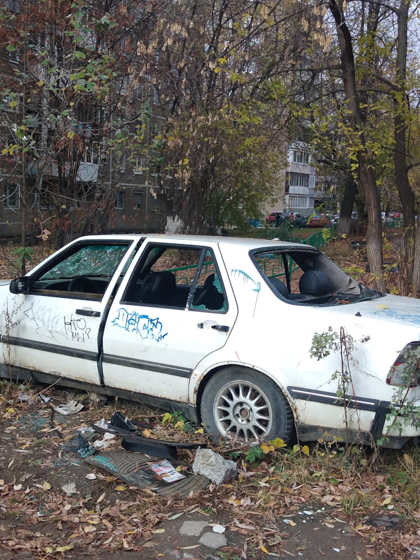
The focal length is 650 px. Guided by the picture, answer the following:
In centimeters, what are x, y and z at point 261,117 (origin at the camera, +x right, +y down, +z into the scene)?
(116, -368, 1497)

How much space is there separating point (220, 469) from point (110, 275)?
2375 mm

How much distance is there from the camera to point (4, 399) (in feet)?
18.8

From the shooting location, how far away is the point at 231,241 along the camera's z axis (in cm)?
514

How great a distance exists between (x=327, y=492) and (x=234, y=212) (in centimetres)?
2068

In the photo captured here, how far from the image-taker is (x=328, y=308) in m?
4.54

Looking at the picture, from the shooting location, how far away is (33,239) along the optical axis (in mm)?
11384

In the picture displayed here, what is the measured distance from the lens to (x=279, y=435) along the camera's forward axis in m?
4.48

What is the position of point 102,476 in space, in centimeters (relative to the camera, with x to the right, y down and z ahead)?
(-74, 135, 442)

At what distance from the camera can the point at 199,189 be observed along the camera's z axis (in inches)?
768

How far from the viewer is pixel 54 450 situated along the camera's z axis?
4818 millimetres

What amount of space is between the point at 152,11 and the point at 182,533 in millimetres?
11968

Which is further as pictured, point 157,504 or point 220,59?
point 220,59

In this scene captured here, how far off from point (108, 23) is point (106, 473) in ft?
25.2

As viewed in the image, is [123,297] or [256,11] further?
[256,11]

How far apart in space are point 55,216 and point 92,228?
1298 millimetres

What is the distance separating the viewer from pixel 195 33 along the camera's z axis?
557 inches

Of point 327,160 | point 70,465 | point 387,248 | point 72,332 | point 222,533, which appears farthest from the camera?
point 327,160

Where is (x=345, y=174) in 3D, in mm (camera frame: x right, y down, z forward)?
(5977, -4671, 29350)

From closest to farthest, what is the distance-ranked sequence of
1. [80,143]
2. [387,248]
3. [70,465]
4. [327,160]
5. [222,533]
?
[222,533] → [70,465] → [80,143] → [387,248] → [327,160]

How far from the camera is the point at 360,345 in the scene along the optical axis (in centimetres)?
425

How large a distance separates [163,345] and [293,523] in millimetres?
1675
